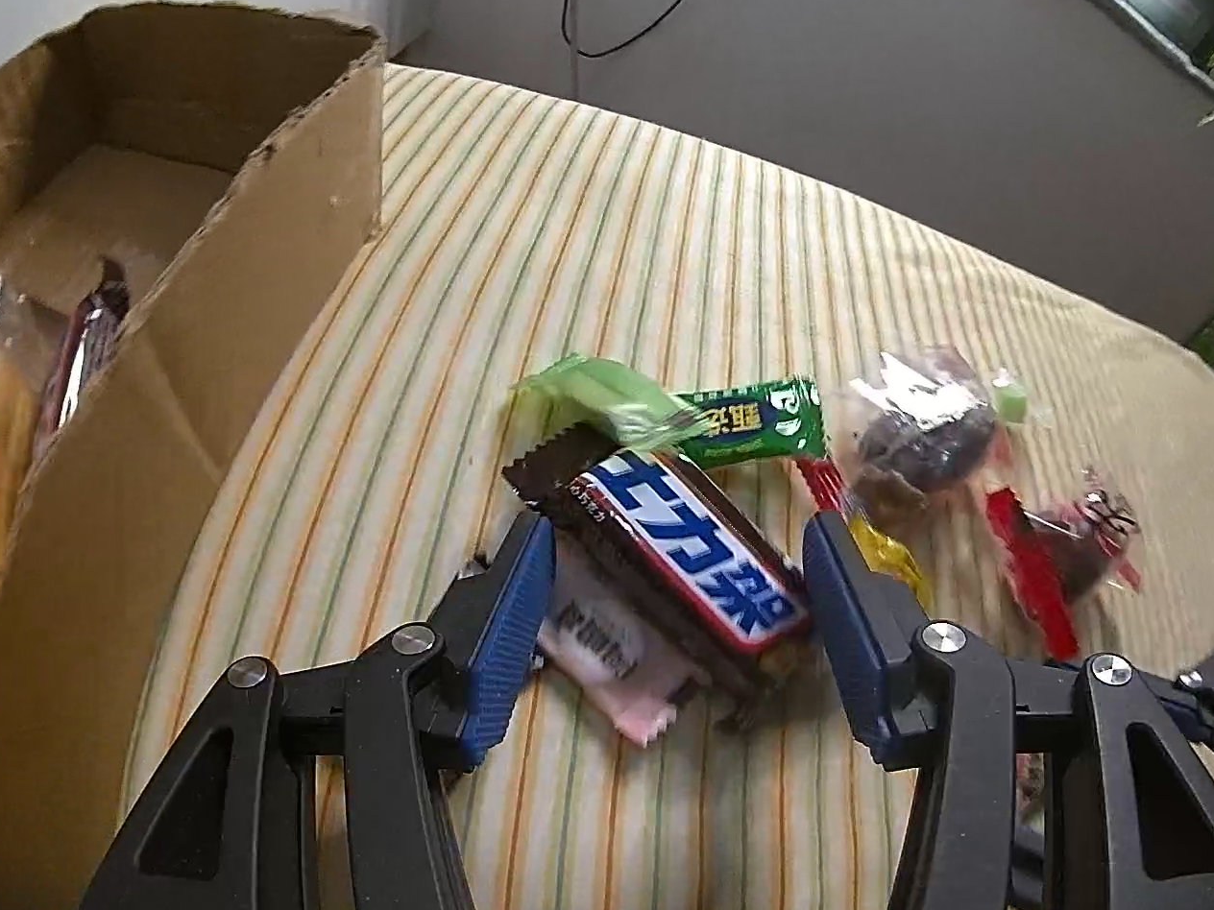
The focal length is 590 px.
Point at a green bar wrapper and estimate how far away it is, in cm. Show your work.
Position in the image: (755, 422)
Opposite edges: (744, 386), (751, 461)
Apparent size = √((751 - 744)² + (461 - 386)²) = 75 px
Actual size ≈ 1.9 cm
Depth = focal length · actual size / apparent size = 590 · 1.9 / 75 = 14.9 cm
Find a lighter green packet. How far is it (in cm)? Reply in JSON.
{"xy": [596, 389], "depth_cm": 13.8}
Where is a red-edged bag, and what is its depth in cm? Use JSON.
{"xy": [1067, 552], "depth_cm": 13.6}
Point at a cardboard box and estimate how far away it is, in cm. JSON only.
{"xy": [243, 272], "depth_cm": 8.8}
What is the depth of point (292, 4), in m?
0.270
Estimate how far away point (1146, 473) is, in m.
0.214
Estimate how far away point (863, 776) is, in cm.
11.1
